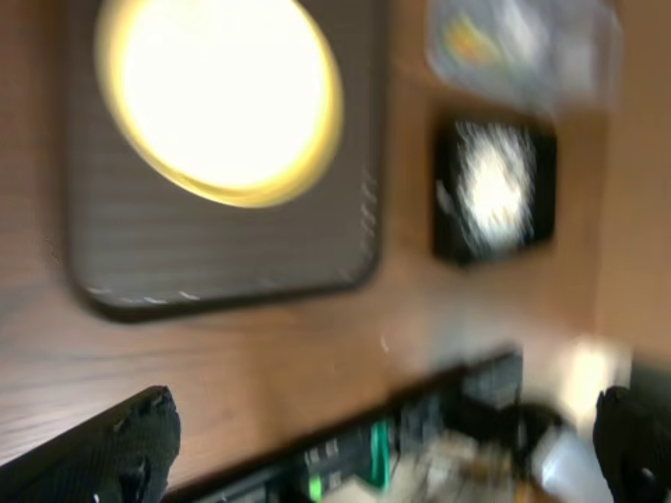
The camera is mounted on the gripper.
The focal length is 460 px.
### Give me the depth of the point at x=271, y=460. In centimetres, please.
44.9 centimetres.

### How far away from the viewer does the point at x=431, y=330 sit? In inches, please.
Depth: 23.1 inches.

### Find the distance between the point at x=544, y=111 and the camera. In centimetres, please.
I'd estimate 71.6 centimetres.

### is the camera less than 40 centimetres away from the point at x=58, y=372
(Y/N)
Y

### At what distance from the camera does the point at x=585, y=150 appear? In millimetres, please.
The depth is 825 millimetres.

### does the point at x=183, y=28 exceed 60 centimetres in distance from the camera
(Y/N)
N

